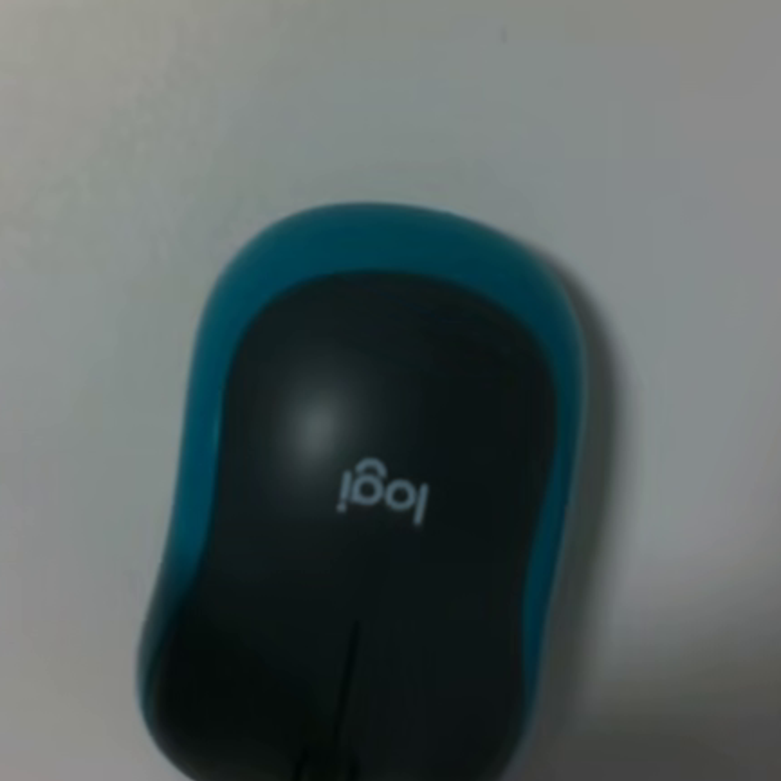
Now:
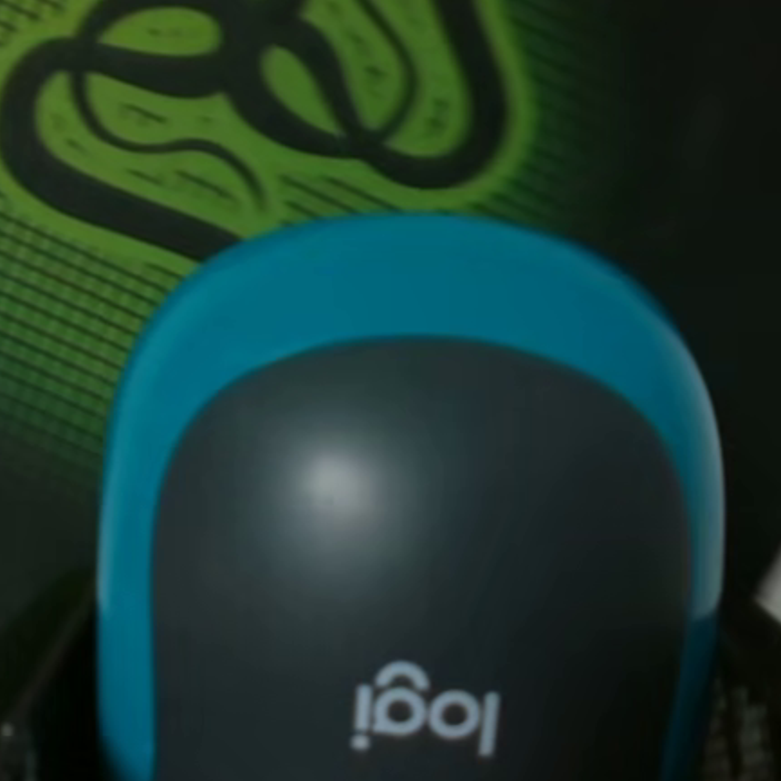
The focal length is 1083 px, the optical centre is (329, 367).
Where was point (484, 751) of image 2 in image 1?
moved
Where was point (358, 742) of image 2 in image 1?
moved
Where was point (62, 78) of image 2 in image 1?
out of view
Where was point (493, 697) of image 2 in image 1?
moved
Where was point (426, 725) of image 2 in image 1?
moved
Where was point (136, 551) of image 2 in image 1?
moved
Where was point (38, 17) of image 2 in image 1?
out of view
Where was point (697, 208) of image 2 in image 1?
out of view
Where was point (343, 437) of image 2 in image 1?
moved
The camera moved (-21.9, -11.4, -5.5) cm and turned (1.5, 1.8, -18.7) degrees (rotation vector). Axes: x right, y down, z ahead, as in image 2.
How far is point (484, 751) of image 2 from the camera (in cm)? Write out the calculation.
Match in image 1: it moved, so can't triangulate
Estimated depth ≈ 8.6 cm
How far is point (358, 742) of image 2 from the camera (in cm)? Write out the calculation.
Match in image 1: it moved, so can't triangulate
Estimated depth ≈ 8.6 cm
